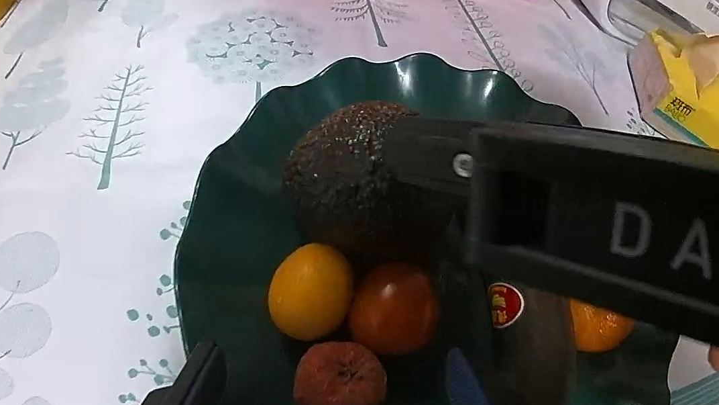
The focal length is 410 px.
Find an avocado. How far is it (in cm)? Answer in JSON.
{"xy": [350, 204], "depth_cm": 13.8}
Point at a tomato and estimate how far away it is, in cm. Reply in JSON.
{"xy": [394, 304], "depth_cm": 14.2}
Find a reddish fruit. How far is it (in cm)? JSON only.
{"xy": [339, 389], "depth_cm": 12.9}
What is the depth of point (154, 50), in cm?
23.1
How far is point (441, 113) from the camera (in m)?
0.209
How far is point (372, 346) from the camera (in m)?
0.144
